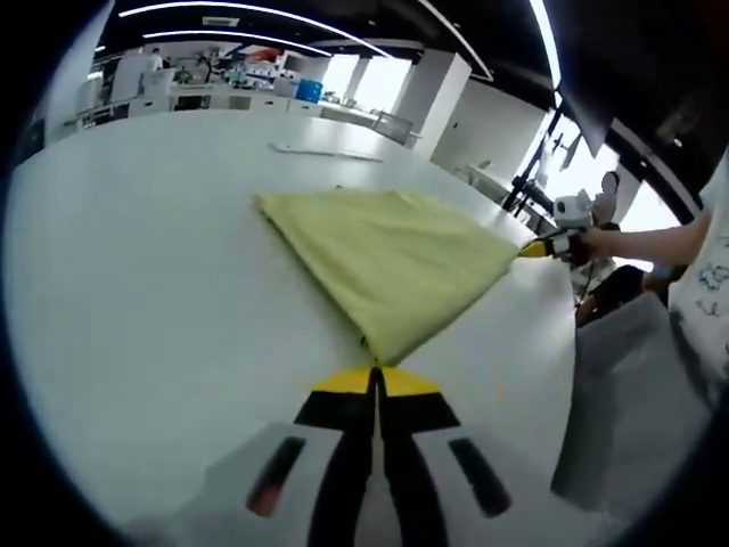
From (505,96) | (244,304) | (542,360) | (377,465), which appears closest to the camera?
(377,465)

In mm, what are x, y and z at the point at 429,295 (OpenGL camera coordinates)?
(50, -26, -213)

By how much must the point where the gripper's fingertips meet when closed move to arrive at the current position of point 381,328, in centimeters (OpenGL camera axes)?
(0.7, 0.7, -3.9)

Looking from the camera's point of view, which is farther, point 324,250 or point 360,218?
point 360,218

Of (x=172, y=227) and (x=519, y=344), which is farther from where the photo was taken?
(x=519, y=344)

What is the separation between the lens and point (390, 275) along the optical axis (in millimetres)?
214

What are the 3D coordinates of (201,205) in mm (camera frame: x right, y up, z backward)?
(-177, 62, -193)

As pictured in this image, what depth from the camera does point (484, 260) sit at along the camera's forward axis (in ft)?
1.062

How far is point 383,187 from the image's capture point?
413mm

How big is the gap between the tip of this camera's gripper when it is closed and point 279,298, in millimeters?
75

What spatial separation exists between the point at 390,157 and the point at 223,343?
0.672 m

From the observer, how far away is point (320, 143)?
530mm

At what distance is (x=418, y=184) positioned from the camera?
52.4cm

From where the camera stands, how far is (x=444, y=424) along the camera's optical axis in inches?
2.64

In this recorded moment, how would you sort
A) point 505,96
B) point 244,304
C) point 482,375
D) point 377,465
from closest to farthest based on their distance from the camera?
point 377,465
point 244,304
point 482,375
point 505,96

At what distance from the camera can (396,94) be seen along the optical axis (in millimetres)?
4599

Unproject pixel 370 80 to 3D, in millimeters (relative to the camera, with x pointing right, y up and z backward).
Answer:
(-91, 4781, -4827)

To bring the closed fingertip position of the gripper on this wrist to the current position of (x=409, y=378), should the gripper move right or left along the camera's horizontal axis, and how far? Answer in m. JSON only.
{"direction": "right", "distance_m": 0.019}

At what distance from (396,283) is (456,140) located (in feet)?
17.931

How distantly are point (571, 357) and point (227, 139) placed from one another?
69.4 cm

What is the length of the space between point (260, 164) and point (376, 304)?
28.8 cm

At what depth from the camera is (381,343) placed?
0.154 metres

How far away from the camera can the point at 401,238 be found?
0.275m

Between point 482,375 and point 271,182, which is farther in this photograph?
point 271,182

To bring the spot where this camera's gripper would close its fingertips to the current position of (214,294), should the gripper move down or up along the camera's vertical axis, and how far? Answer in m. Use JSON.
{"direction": "up", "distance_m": 0.032}

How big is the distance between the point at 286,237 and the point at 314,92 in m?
2.734

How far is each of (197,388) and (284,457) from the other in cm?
8.0
